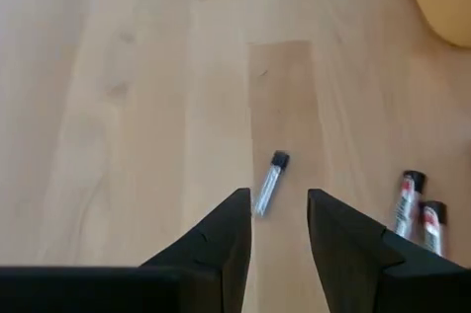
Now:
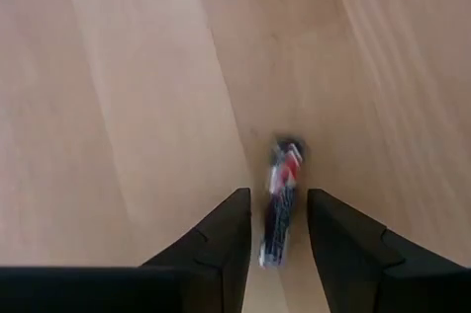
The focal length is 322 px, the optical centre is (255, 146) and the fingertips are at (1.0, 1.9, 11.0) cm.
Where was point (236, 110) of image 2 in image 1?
[254, 137]
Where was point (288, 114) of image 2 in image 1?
[279, 143]
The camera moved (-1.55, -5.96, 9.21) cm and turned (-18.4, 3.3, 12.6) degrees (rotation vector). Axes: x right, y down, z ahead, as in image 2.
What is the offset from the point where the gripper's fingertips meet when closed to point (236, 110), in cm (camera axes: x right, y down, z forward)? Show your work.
In image 1: (254, 137)
Lens distortion: small
With the camera's turn undone = (254, 137) rotated by (18.4, -3.3, -12.6) degrees = (221, 32)
Shift in y = 32 - 110 = -78 px
Pixels from centre = 32 - 146 = -114 px
Depth = (focal length · move down - pixels from centre · move ahead) / shift = (322 · (-5.96) - (-114) · 9.21) / (-78) = (-1919.12 - (-1049.94)) / (-78) = -869.18 / (-78) = 11.1 cm
Right of the camera = (x - centre x) · depth / focal length = (236 - 255) · 11.1 / 322 = -0.7 cm
Down from the camera = (y - centre y) · depth / focal length = (110 - 146) · 11.1 / 322 = -1.2 cm
From the fingertips = (right, down, depth) - fingertips = (-0.7, -1.2, 11.1) - (1.0, 1.9, 11.0) = (-1.7, -3.1, 0.1) cm
Between the fingers? no
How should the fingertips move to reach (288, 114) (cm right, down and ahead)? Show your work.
In image 1: (279, 143)
Lens distortion: small
With the camera's turn undone = (279, 143) rotated by (18.4, -3.3, -12.6) degrees = (248, 33)
Shift in y = 33 - 114 = -81 px
Pixels from centre = 33 - 146 = -113 px
Depth = (focal length · move down - pixels from centre · move ahead) / shift = (322 · (-5.96) - (-113) · 9.21) / (-81) = (-1919.12 - (-1040.73)) / (-81) = -878.39 / (-81) = 10.8 cm
Right of the camera = (x - centre x) · depth / focal length = (288 - 255) · 10.8 / 322 = 1.1 cm
Down from the camera = (y - centre y) · depth / focal length = (114 - 146) · 10.8 / 322 = -1.1 cm
From the fingertips = (right, down, depth) - fingertips = (1.1, -1.1, 10.8) - (1.0, 1.9, 11.0) = (0.1, -3.0, -0.2) cm
Between the fingers? no
